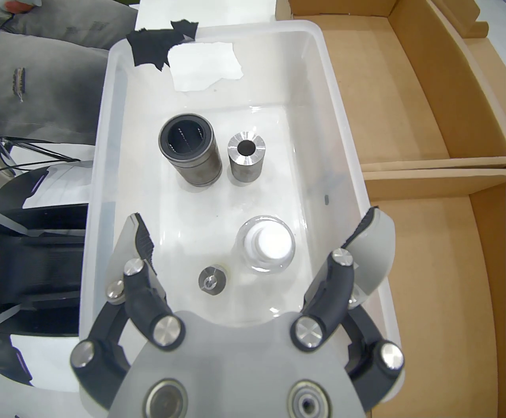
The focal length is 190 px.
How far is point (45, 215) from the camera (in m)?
0.480
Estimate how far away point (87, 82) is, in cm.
35.7
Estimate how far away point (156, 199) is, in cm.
23.1
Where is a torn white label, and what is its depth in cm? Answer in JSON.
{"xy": [203, 65], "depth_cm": 19.6}
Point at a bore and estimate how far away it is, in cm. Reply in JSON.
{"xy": [246, 152], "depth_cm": 19.9}
